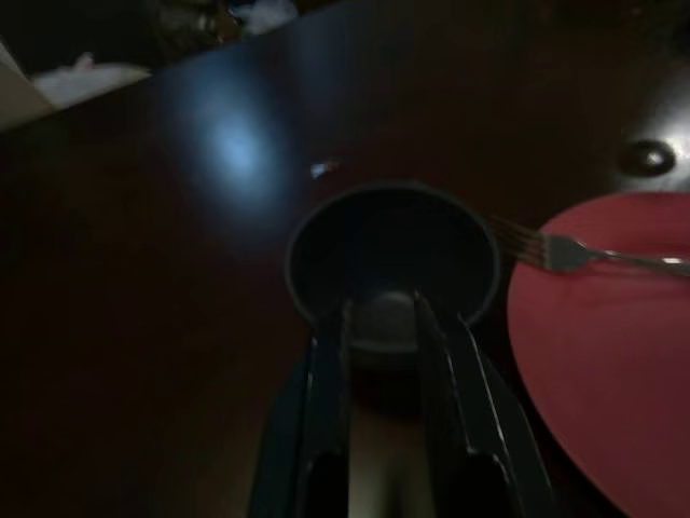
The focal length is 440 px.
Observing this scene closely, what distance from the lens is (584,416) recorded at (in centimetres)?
19.8

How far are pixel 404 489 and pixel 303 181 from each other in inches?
9.48

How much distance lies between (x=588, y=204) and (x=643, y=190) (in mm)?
66

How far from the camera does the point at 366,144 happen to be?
15.08 inches

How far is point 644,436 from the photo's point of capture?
19.6cm

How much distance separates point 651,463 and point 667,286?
0.364 feet

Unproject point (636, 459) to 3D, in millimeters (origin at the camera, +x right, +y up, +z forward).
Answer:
(125, -87, 186)

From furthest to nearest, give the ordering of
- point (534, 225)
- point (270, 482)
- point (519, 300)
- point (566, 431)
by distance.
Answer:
point (534, 225) > point (519, 300) > point (566, 431) > point (270, 482)

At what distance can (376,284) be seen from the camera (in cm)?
26.1

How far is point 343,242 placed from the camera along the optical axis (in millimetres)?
242

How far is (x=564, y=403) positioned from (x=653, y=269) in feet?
0.383

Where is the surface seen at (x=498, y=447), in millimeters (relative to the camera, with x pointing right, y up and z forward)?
(23, -29, 65)

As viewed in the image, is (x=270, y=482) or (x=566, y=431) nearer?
(x=270, y=482)

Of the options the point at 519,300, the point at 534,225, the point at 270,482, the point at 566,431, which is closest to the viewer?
the point at 270,482

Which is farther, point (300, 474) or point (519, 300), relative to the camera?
point (519, 300)

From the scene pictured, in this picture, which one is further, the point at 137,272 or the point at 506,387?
the point at 137,272

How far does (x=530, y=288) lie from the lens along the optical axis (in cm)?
24.3

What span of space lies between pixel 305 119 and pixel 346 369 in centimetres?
37.1

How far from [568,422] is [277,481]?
175 millimetres

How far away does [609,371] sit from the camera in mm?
221

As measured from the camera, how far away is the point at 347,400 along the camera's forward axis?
0.246ft

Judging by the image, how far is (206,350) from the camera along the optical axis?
0.854 feet

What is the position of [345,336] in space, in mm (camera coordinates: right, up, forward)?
(0, -17, 91)
